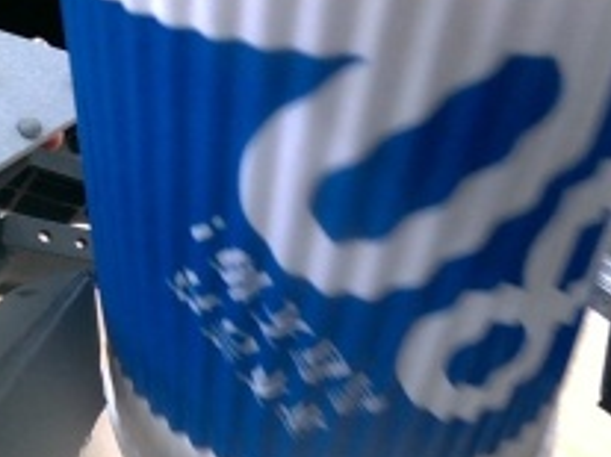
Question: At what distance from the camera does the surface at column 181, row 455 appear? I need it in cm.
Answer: 6.8

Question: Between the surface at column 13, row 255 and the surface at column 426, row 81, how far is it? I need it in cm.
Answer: 15.3

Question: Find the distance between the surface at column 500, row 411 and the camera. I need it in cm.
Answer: 6.9

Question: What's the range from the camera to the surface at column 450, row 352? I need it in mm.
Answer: 62

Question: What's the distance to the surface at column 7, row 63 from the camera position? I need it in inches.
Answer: 4.7

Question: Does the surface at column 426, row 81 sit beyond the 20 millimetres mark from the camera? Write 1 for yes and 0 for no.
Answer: 1

